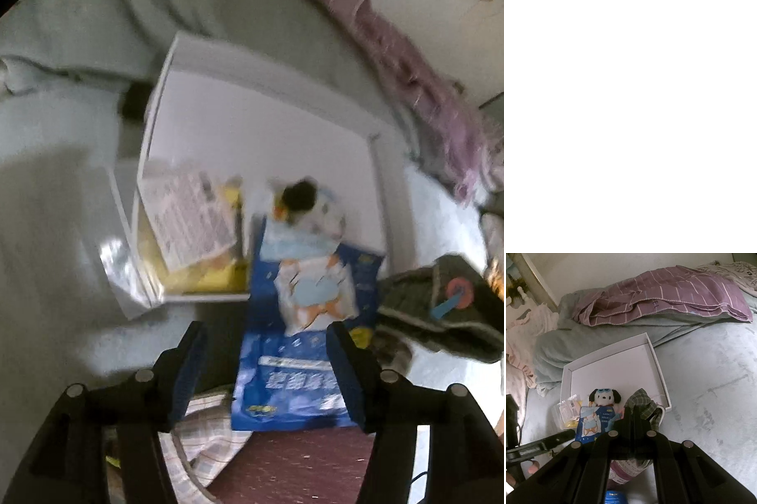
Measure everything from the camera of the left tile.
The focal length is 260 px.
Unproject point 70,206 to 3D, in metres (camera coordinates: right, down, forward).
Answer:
(-0.125, -0.032, 0.139)

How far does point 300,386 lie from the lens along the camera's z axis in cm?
12.9

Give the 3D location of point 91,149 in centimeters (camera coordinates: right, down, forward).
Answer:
(-12.5, -8.0, 15.6)

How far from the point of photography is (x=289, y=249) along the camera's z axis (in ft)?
0.513

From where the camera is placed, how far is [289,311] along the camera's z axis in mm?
145

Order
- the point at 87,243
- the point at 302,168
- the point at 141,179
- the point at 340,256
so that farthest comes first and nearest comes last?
the point at 302,168 → the point at 340,256 → the point at 87,243 → the point at 141,179

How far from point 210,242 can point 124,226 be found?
0.050 metres

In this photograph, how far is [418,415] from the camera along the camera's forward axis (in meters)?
0.052

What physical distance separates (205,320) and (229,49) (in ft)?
0.699

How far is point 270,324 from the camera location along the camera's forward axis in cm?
14.0

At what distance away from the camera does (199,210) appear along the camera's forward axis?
5.48 inches

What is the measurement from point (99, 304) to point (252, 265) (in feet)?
0.324

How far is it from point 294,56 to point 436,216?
387mm

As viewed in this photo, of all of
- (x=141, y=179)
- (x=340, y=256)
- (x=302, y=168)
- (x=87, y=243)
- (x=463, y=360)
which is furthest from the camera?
(x=463, y=360)

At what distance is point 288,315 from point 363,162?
22.3 cm

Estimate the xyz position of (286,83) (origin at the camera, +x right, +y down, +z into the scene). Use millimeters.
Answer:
(30, -162, 202)

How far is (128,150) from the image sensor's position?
0.170 meters

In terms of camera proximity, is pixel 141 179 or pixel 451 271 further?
pixel 451 271

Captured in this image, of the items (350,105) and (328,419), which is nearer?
(328,419)

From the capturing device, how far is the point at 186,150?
0.172 m

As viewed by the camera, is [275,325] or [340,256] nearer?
[275,325]

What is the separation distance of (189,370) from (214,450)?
2.69 inches

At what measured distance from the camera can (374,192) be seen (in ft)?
0.891
